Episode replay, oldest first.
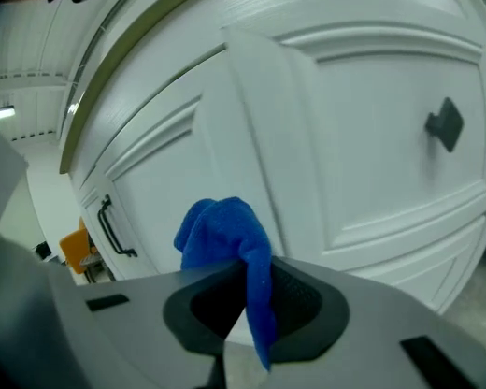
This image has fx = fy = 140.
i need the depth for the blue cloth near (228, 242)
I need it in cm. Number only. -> 10.2
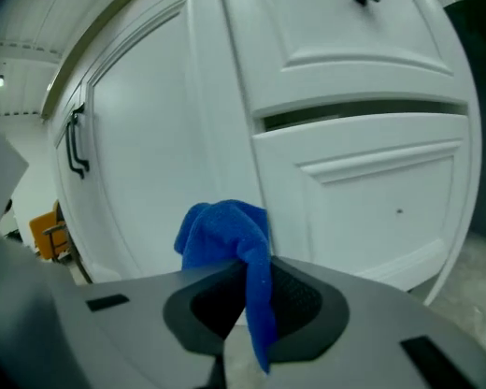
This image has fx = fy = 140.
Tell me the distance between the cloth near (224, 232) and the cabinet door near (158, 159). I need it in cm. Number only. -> 10.7
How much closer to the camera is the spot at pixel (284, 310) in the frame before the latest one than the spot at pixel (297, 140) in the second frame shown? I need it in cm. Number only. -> 2.3
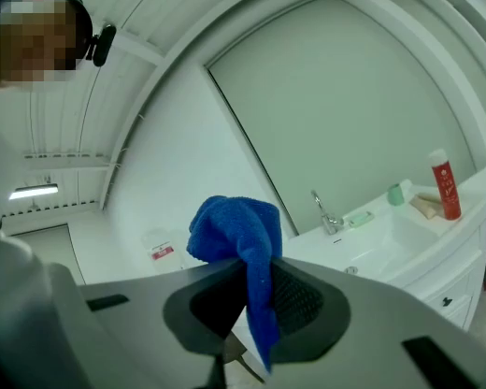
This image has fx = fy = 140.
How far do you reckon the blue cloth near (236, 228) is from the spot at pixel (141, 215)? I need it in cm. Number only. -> 216.7
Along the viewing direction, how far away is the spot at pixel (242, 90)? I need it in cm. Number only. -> 101.7
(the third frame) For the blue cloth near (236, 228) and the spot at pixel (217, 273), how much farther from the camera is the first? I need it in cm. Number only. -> 2.6
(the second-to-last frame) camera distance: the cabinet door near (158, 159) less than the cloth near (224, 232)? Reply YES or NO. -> NO
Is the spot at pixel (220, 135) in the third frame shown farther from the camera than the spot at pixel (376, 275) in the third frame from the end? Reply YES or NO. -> YES
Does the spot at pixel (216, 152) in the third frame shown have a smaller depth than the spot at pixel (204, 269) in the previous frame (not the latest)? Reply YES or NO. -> NO
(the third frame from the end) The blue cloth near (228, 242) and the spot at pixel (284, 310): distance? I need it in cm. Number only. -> 6.3
